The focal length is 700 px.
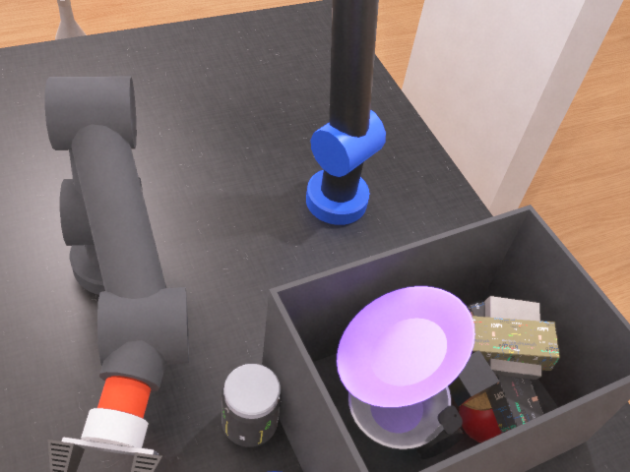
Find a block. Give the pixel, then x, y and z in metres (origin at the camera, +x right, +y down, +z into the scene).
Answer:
(472,380), at (0.185, 0.169, 0.816)

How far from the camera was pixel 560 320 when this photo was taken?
93.2cm

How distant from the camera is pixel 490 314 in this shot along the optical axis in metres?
0.88

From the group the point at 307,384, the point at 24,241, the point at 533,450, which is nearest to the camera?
the point at 307,384

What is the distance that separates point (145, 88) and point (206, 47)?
17.4cm

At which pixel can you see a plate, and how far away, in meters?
(406,346), 0.820 meters

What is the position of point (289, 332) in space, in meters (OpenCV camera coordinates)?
(-0.028, 0.108, 0.774)

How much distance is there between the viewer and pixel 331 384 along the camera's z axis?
3.197ft

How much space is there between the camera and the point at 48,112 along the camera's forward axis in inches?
33.52

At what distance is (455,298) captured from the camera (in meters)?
0.82

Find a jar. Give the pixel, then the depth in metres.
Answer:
(250,405), 0.839 metres

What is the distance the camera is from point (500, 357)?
848 millimetres

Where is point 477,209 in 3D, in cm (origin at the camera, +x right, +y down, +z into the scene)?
(28.5, -4.6, 121.8)

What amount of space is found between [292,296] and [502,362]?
270mm

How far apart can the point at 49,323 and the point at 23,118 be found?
17.31 inches

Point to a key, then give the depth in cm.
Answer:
(447, 422), 78.7 cm

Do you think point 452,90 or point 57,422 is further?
point 452,90

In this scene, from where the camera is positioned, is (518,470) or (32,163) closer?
(518,470)

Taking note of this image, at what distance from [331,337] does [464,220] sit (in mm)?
375

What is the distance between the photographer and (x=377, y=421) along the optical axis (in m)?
0.82

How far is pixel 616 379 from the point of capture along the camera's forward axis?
0.86 metres
